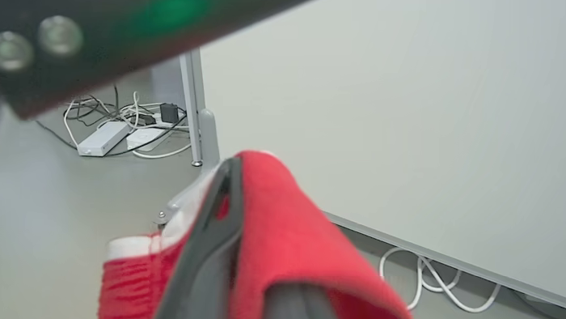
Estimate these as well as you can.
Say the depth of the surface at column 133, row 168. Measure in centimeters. Estimated at 113.0 cm.
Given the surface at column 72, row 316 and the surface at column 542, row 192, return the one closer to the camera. It looks like the surface at column 542, row 192 is nearer.
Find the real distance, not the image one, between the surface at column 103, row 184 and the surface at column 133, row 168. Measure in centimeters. ~9.8 cm
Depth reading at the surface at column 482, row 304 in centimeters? Around 71.9 cm.
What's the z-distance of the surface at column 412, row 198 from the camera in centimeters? Its depth is about 70.0 cm.
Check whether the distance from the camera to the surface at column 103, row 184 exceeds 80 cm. yep
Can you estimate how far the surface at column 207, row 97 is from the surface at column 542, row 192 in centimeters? About 63.0 cm.
